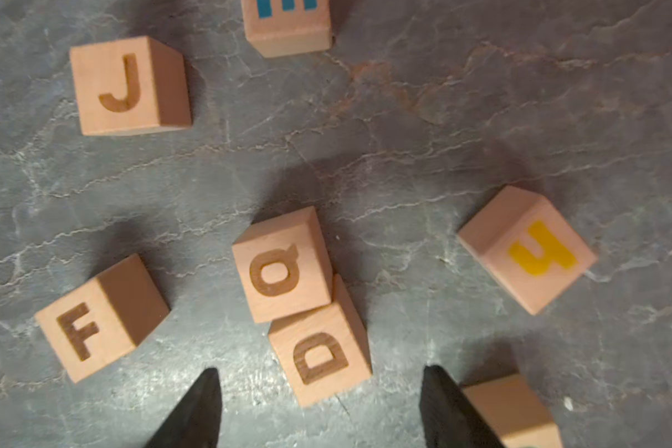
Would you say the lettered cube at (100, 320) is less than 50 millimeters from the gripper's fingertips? No
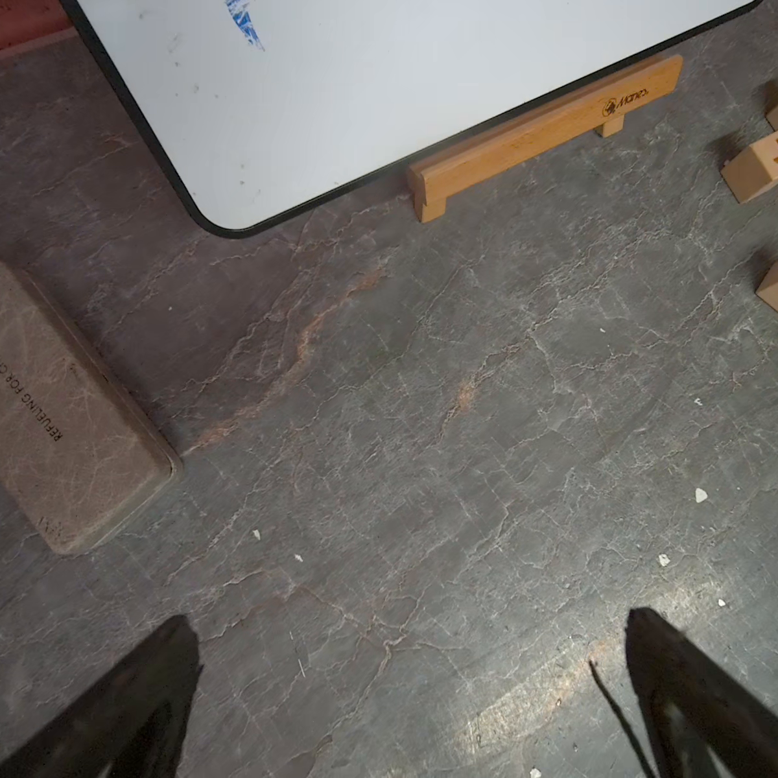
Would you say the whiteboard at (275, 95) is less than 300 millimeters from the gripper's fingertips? Yes
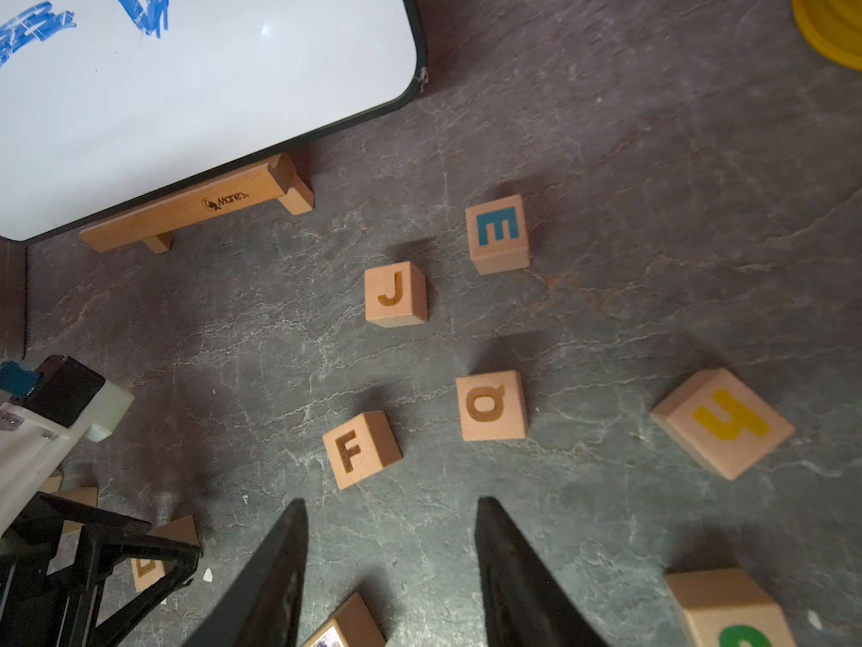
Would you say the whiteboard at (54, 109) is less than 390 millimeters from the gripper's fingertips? Yes
